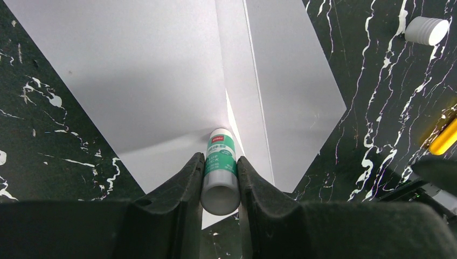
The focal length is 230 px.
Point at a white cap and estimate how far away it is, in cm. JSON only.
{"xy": [426, 32], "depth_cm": 18.7}
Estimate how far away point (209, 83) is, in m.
0.155
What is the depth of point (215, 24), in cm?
13.7
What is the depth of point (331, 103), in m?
0.213
